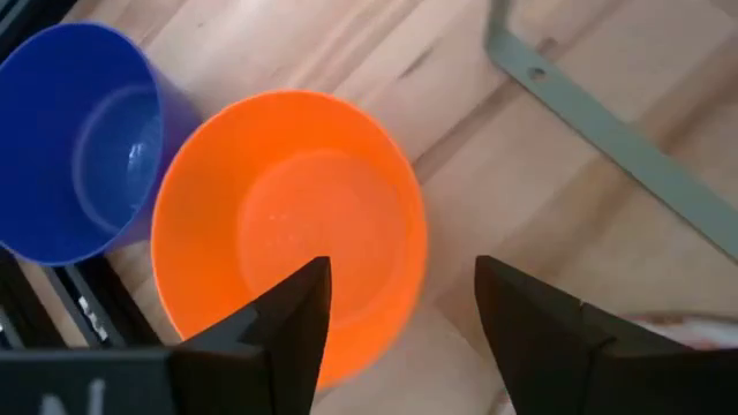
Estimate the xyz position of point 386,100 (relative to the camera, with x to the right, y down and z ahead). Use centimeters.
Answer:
(0.7, -5.4, 18.4)

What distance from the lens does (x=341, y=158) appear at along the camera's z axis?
0.181 meters

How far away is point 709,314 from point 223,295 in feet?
0.670

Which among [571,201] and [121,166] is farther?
[121,166]

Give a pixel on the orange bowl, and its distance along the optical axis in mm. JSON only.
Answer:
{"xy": [288, 231], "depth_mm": 185}

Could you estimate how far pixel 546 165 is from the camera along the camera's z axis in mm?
164

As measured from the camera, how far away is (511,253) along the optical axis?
0.164 m

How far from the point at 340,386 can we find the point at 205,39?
201 mm

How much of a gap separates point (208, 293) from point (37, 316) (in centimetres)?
13.9

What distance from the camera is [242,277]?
18.6 cm

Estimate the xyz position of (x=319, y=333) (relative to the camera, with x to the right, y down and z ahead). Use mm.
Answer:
(-13, 30, 90)

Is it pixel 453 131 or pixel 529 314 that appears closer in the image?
pixel 529 314

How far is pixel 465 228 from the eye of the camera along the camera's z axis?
0.169 m

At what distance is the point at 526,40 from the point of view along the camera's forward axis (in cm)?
17.0

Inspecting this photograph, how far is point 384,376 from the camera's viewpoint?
172 millimetres

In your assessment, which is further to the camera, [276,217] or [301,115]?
[276,217]

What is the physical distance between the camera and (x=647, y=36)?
0.522 feet

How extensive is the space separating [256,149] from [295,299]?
4.49 inches
